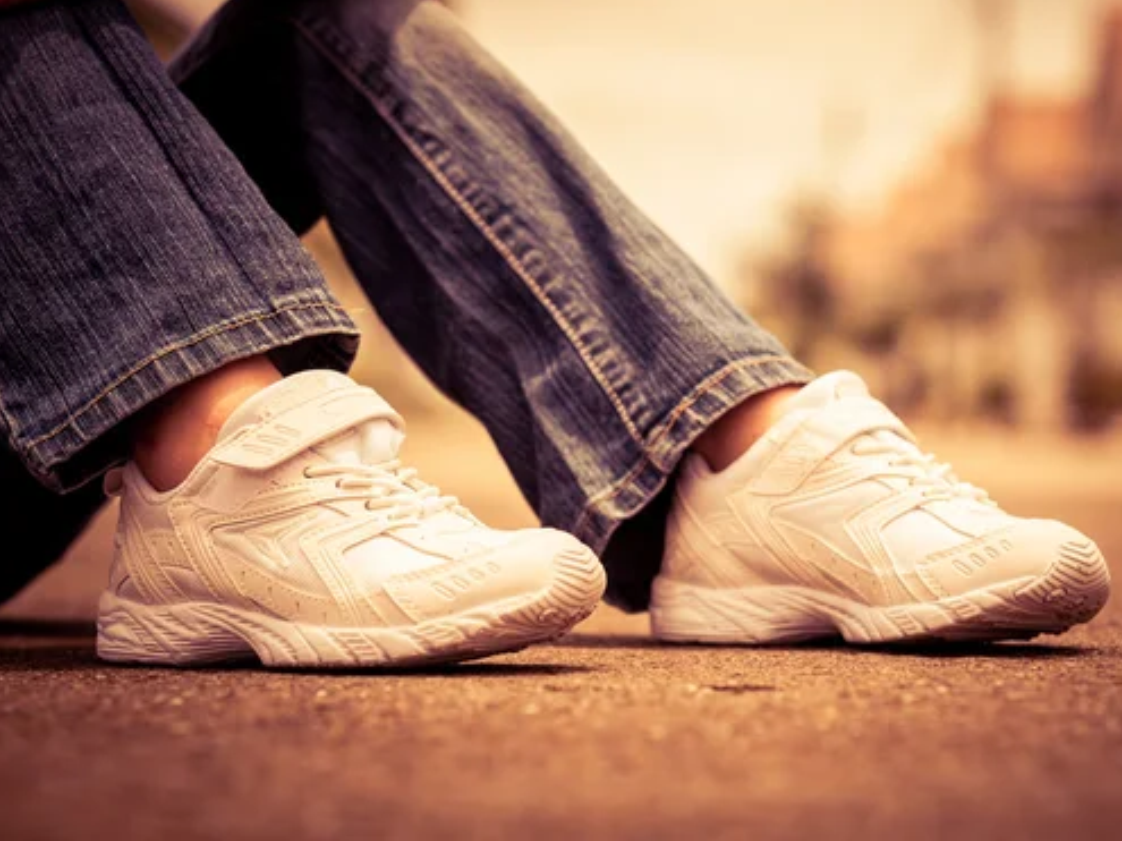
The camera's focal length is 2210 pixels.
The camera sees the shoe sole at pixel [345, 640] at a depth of 112.0 centimetres.
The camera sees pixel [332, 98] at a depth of 136.7 centimetres.
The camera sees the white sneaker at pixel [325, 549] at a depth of 113.6 centimetres.
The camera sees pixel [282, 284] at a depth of 116.7 centimetres.
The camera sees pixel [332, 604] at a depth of 112.6 centimetres.
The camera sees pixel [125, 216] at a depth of 115.2 centimetres.
